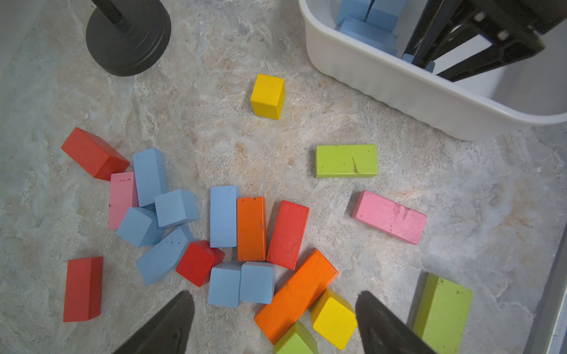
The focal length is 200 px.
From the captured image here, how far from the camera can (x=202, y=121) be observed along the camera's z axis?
0.770 feet

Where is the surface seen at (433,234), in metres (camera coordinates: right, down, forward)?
(0.154, 0.045, 0.192)

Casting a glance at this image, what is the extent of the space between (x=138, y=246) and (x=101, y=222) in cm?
8.1

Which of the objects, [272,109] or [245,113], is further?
[245,113]

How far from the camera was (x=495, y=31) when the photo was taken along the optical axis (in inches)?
5.49

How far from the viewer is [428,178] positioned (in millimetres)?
199

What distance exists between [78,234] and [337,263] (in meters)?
0.29

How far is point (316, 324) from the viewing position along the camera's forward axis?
0.538 feet

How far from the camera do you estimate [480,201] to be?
0.19 metres

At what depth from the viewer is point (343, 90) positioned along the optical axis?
0.727 ft

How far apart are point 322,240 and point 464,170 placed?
15.5 centimetres

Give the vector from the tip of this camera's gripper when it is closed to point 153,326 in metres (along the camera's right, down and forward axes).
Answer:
(-0.043, -0.004, -0.025)

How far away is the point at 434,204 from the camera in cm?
19.5

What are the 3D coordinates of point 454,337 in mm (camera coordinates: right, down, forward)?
(152, 120, 167)

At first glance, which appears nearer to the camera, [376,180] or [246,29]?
[376,180]

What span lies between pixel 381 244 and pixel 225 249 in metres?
0.16

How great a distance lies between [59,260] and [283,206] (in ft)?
0.88

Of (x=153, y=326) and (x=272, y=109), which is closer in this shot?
(x=153, y=326)

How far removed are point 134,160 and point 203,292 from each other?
155mm

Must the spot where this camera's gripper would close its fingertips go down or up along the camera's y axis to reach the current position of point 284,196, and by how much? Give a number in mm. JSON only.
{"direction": "up", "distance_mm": 39}

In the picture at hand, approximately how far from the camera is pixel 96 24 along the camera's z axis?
0.831ft

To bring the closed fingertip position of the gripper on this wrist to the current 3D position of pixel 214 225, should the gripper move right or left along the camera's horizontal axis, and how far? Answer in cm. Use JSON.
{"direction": "left", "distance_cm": 6.2}

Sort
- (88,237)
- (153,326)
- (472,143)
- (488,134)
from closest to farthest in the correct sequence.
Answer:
(153,326) < (488,134) < (472,143) < (88,237)

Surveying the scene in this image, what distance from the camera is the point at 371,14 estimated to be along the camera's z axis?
0.20 metres

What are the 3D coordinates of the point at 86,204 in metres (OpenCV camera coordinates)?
(-0.224, 0.021, 0.235)

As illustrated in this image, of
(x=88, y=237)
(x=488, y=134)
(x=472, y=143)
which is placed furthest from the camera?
(x=88, y=237)

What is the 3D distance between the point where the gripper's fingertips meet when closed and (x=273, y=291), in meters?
0.10
